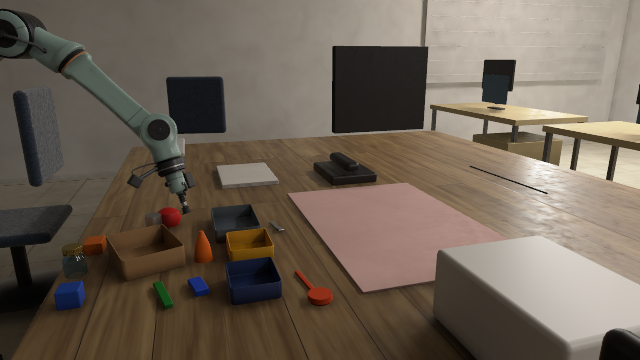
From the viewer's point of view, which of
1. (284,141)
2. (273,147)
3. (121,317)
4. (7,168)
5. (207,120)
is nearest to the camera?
(121,317)

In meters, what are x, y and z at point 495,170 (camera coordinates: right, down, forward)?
(0.882, -0.048, 2.169)

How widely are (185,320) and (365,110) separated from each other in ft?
8.370

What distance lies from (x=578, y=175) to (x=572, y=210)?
1.910 ft

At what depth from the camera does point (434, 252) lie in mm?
1236

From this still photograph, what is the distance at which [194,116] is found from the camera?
134.99 inches

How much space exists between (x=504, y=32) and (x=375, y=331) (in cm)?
584.8

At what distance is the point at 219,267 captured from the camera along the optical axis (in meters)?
1.167

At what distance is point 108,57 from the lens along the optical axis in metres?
4.536

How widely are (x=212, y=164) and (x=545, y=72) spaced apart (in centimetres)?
553.9

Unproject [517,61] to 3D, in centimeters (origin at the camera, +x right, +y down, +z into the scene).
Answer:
(271.0, -162.6, 592.5)

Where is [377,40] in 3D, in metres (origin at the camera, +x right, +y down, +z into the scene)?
(0.711, -1.726, 5.340)

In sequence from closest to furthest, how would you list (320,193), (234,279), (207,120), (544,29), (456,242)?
(234,279), (456,242), (320,193), (207,120), (544,29)

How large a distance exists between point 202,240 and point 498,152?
6.557 feet

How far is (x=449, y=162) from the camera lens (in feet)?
7.669

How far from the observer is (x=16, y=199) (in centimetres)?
403.5

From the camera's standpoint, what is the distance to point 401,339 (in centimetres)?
86.7

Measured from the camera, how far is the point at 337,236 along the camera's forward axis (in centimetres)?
134.9

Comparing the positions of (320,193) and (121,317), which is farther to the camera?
(320,193)

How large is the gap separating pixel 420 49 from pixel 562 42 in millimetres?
3963

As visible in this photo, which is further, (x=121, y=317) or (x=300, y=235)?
(x=300, y=235)

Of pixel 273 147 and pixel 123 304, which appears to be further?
pixel 273 147

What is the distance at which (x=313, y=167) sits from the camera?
2.159m
